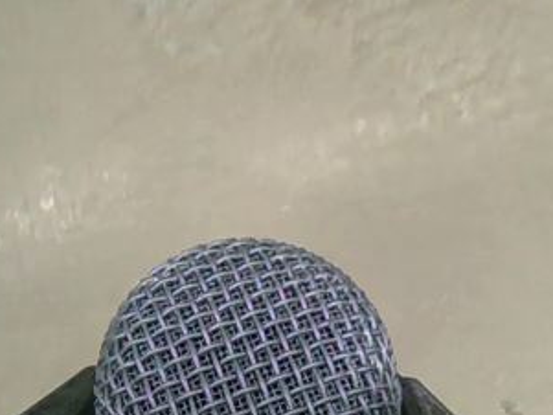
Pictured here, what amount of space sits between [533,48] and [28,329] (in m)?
0.25

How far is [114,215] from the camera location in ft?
1.13

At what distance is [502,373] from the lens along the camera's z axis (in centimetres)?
35.5

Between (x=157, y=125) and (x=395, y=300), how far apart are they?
130 millimetres

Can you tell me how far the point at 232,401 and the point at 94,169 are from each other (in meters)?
0.26

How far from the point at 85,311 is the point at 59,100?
0.300ft

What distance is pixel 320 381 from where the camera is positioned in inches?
3.93

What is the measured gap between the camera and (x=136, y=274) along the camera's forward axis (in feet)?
1.13

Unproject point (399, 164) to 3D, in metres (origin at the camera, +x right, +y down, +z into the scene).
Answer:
(0.054, -0.019, 0.350)

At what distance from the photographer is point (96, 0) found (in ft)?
1.12

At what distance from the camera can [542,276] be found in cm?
35.5

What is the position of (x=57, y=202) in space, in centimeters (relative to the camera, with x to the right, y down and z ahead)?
(-9.4, -0.1, 34.3)

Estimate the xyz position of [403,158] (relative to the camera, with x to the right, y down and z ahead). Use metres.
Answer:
(0.056, -0.021, 0.350)

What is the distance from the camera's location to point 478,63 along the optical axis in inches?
13.81

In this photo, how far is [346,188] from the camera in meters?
0.35

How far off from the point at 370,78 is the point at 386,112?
17 mm

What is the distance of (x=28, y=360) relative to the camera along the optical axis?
344mm

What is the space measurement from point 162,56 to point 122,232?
78 millimetres
